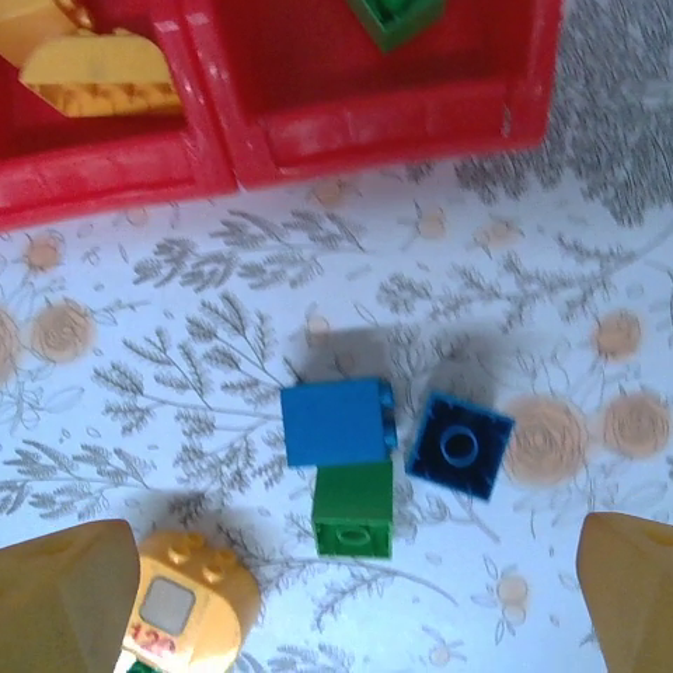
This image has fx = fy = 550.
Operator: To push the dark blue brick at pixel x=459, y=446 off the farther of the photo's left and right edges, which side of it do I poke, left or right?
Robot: right
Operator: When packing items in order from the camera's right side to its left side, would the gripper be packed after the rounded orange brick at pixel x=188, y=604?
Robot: no
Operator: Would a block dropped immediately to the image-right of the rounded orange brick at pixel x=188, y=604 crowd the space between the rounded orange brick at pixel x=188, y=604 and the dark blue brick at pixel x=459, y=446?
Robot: yes
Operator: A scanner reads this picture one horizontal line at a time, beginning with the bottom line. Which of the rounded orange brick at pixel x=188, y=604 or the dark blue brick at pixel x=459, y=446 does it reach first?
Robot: the rounded orange brick
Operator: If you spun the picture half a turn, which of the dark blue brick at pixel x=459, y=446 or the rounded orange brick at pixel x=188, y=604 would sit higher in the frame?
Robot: the rounded orange brick
